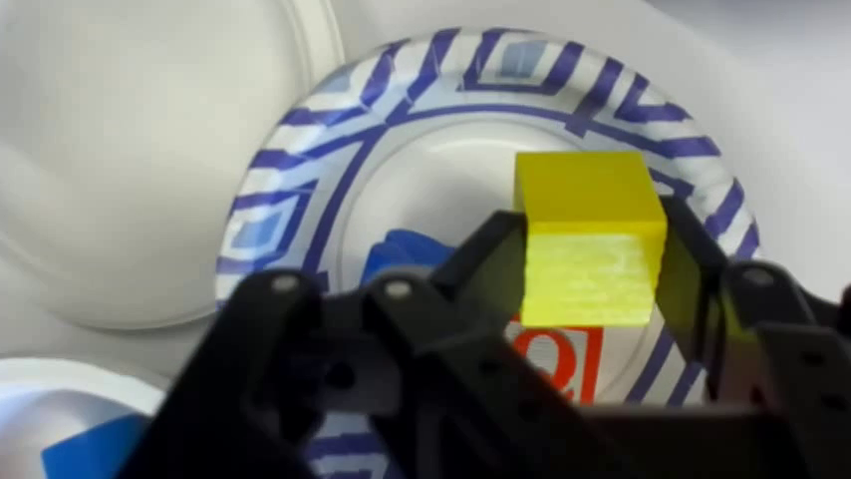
- Width across the yellow cube located at <593, 239>, please.
(A) 0.123 meters
(B) 0.076 meters
(C) 0.029 meters
(D) 0.047 meters
- (C) 0.029 meters
- What's the distance to the yellow cube located at <593, 239> from the camera position?
(A) 0.330 meters
(B) 0.224 meters
(C) 0.152 meters
- (C) 0.152 meters
- How far is the plate located at <268, 195> from where the picture was taken?
(A) 0.286 meters
(B) 0.143 meters
(C) 0.403 meters
(D) 0.202 meters
- (D) 0.202 meters
- how far is the white round lid located at <110, 71> from the plate located at <268, 195> in real life
(A) 0.141 meters
(B) 0.239 meters
(C) 0.404 meters
(D) 0.084 meters
- (D) 0.084 meters
